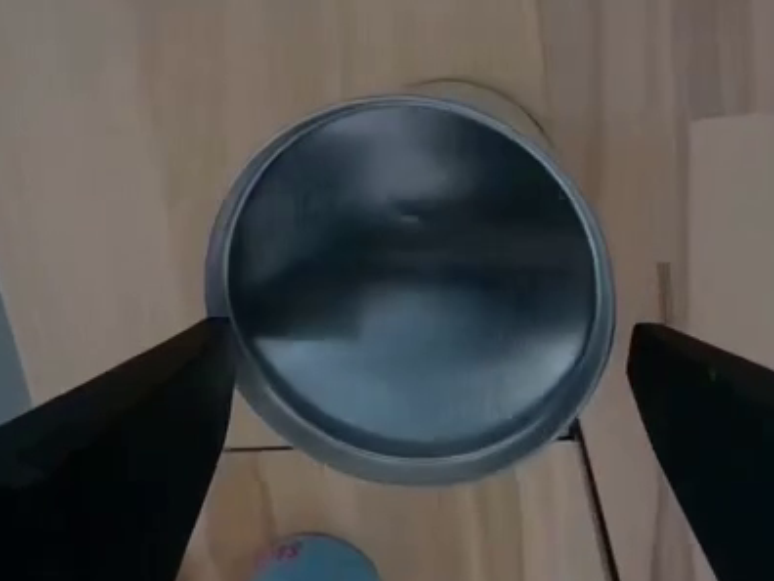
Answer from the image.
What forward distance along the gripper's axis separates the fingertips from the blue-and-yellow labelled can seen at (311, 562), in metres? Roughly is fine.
0.12 metres.

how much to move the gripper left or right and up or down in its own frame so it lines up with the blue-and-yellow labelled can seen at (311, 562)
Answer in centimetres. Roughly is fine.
Left: 5 centimetres / down: 17 centimetres.

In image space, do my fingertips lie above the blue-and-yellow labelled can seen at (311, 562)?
Yes.

